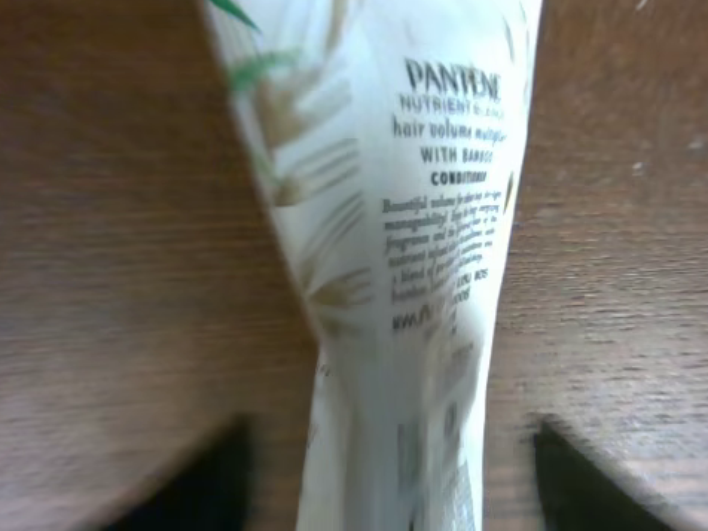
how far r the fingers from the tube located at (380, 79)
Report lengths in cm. 6.6 centimetres
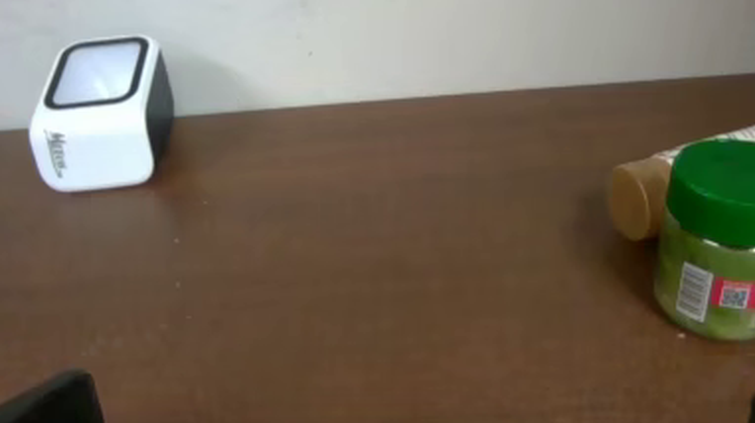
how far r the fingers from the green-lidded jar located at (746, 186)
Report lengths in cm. 25.3 centimetres
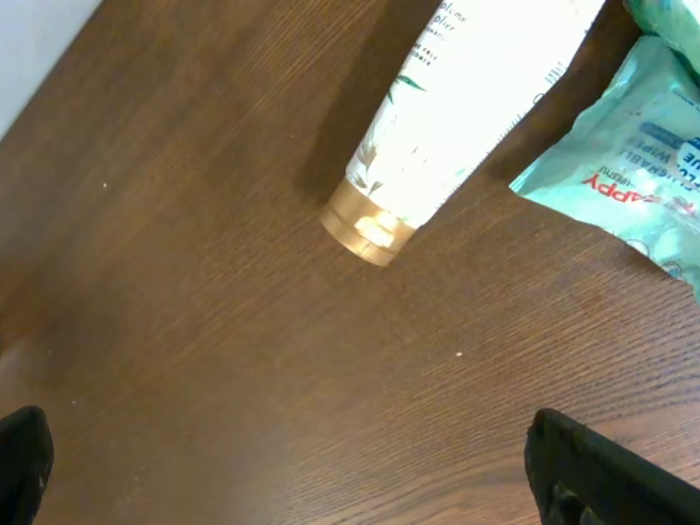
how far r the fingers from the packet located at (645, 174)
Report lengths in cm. 19.2 centimetres
